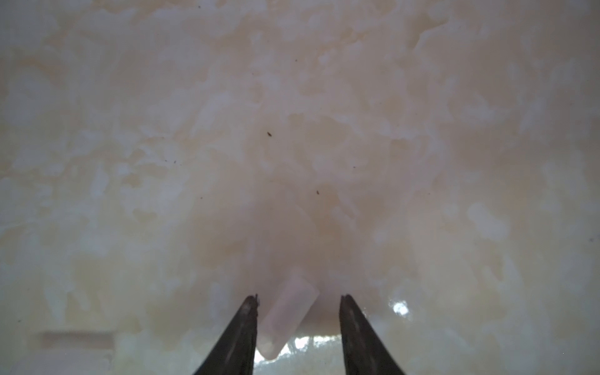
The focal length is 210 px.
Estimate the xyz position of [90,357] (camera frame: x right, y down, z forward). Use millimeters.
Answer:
(-106, 80, 106)

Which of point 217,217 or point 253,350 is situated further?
point 217,217

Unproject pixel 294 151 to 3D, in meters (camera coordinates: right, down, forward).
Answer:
(-0.002, -0.019, 0.114)

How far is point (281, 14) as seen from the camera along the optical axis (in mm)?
116

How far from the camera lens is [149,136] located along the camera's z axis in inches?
4.37

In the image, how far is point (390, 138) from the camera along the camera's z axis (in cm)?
11.6

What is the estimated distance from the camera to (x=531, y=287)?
0.117 meters

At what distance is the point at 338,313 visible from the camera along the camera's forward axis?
112 mm

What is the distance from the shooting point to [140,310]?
0.354 ft

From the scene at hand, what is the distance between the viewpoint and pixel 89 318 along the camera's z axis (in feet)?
0.350

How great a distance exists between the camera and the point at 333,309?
4.42 inches

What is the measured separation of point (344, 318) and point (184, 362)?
87 millimetres

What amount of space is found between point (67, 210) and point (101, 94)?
2.33 inches

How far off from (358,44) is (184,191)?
0.121m

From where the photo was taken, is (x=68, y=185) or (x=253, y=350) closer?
(x=253, y=350)
